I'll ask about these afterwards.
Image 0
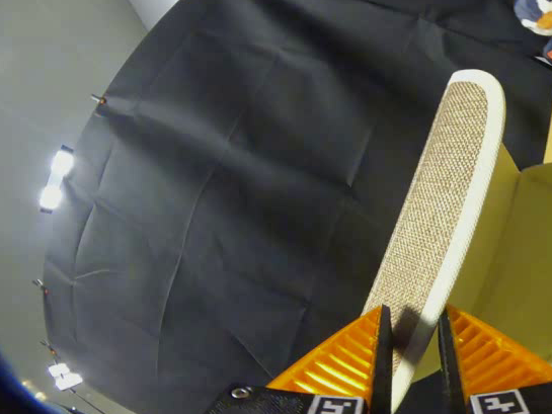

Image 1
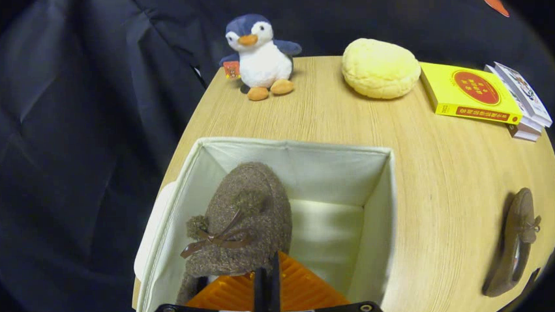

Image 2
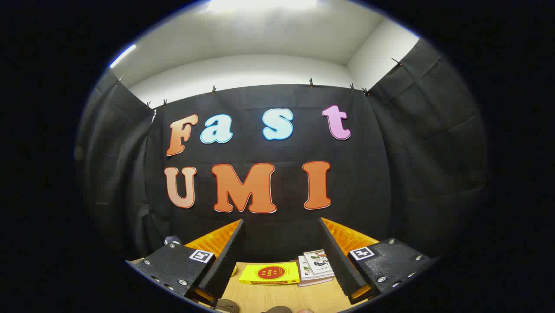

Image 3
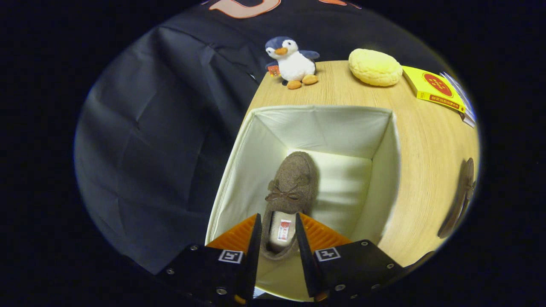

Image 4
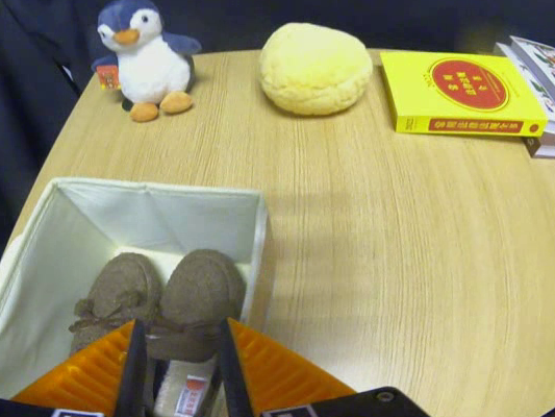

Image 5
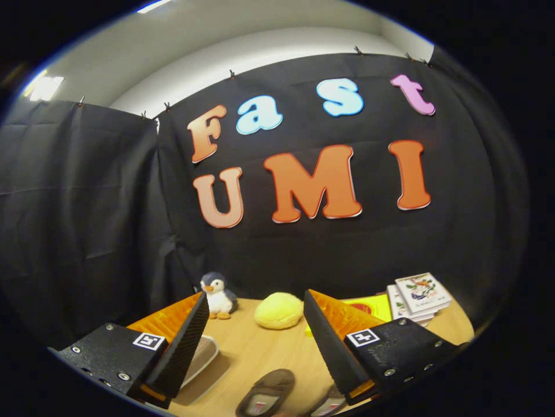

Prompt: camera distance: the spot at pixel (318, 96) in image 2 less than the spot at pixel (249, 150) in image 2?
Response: No.

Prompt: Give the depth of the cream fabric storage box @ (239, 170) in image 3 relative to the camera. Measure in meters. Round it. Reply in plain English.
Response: It's 0.19 metres away.

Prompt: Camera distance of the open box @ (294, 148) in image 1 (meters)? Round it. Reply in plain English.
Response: Somewhere near 0.19 metres.

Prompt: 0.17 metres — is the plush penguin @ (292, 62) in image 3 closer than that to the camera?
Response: No.

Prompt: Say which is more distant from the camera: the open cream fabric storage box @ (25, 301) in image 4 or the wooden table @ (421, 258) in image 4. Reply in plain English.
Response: It would be the wooden table.

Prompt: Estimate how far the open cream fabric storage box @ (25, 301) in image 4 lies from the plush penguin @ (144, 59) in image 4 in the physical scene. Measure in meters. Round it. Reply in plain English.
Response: roughly 0.44 metres

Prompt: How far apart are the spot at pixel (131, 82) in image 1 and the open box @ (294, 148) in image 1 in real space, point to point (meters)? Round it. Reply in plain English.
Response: ~0.84 metres

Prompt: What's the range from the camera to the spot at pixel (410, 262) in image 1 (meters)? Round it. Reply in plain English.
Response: About 0.23 metres from the camera.

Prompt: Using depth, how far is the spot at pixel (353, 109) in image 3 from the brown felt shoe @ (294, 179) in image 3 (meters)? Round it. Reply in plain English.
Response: Around 0.16 metres, point to point.

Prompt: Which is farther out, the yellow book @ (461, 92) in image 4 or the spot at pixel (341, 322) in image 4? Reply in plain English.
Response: I think the yellow book @ (461, 92) in image 4.

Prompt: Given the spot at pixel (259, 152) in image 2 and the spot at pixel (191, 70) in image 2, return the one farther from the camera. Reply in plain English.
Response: I think the spot at pixel (191, 70) in image 2.

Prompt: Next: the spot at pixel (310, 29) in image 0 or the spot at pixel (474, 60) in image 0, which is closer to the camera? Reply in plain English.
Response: The nearer one is the spot at pixel (474, 60) in image 0.

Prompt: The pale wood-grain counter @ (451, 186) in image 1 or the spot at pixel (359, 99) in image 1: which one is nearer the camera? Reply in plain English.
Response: That's the pale wood-grain counter @ (451, 186) in image 1.

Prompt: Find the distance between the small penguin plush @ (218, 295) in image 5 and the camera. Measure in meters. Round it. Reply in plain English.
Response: Estimated at 0.65 metres.

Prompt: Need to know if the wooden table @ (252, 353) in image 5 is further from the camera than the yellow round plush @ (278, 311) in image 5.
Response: No.

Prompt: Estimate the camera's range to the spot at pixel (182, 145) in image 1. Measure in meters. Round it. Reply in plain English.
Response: Roughly 0.48 metres.

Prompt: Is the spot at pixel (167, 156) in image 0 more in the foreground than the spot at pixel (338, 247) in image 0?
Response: No.

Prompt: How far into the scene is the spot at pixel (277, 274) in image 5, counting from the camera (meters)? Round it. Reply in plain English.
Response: 0.85 metres from the camera.

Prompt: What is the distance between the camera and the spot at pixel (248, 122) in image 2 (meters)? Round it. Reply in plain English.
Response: Looks like 0.91 metres.

